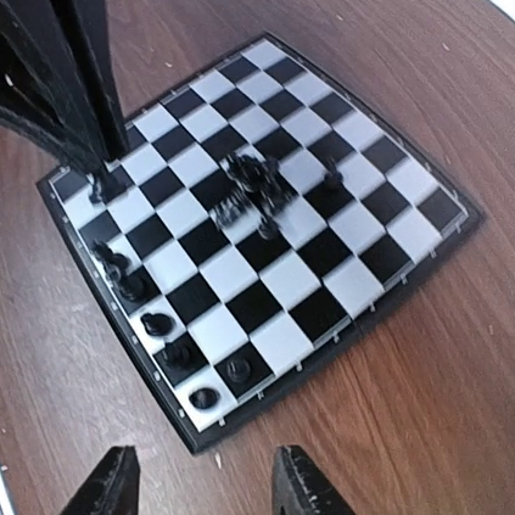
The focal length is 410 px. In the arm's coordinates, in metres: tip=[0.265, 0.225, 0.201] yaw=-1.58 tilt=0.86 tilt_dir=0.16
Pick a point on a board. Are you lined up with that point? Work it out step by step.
Board: at (375, 238)
Spot straight below the gripper: (257, 438)
Error right in the image ≈ 0.096 m
Error up in the image ≈ 0.133 m
Image right, in the arm's axes = (cos(yaw), sin(yaw)) = (cos(-1.58), sin(-1.58)) = (-0.009, -1.000)
Image up, in the arm's axes = (-sin(yaw), cos(yaw)) = (1.000, -0.009)
Move = error right × image right + error up × image up = 0.096 × (-0.009, -1.000) + 0.133 × (1.000, -0.009) = (0.132, -0.097) m
Goal = tip + move = (0.265, 0.225) + (0.132, -0.097) = (0.397, 0.128) m
Distance to move = √(0.132² + (-0.097)²) = 0.164 m
Lined up (within 0.02 m)? 0.164 ≥ 0.02, so no
